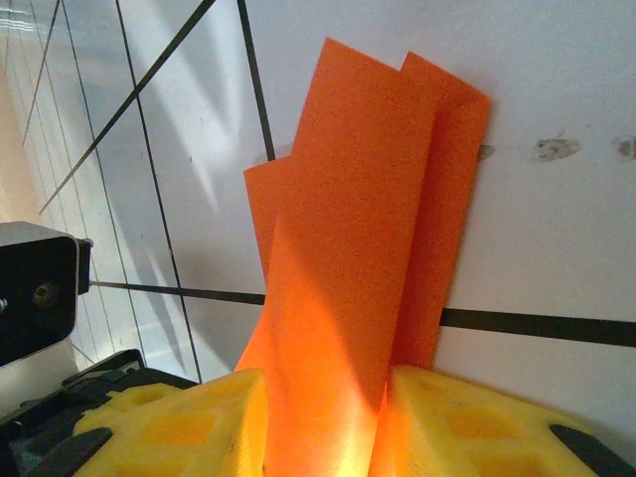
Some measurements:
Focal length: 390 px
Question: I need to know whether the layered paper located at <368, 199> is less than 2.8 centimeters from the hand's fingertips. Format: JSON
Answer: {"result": false}

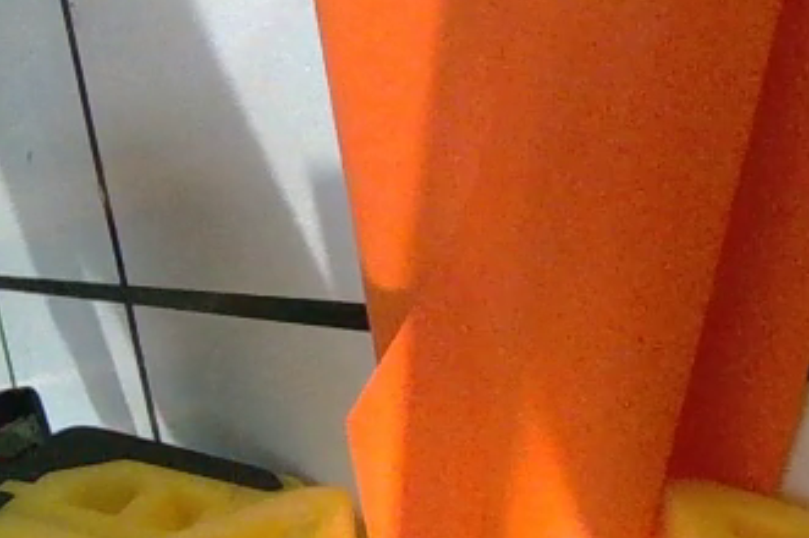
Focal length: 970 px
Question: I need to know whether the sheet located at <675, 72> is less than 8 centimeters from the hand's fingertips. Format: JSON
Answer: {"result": true}

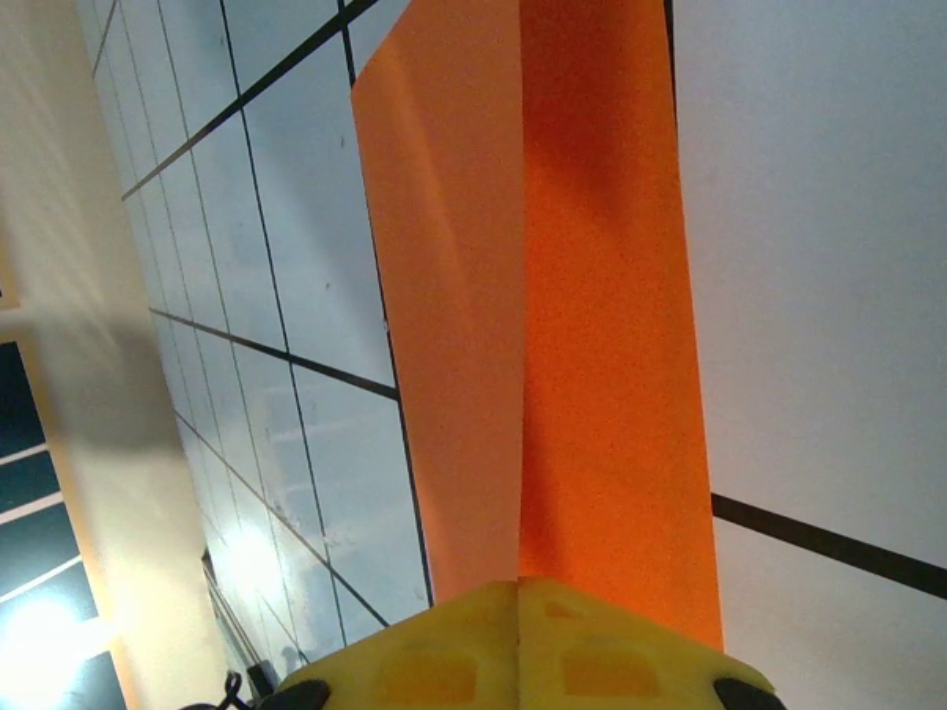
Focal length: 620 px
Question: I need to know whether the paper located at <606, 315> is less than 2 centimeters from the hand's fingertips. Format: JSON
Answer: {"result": false}

